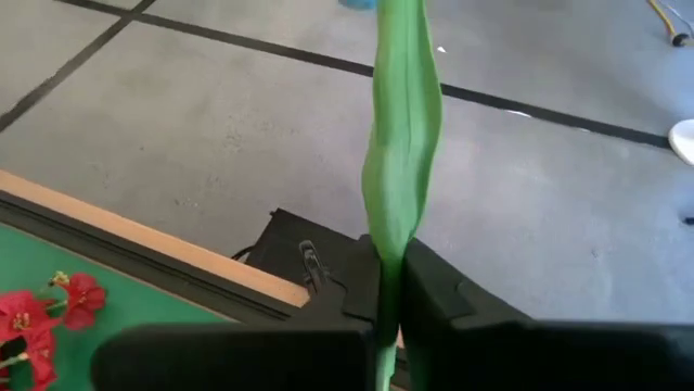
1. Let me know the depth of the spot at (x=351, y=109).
About 1.49 meters
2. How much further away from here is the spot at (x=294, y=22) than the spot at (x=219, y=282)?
About 1.56 meters
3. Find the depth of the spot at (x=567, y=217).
About 1.25 meters
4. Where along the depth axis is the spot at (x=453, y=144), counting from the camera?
About 1.42 meters
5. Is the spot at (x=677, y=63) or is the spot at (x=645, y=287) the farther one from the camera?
The spot at (x=677, y=63)
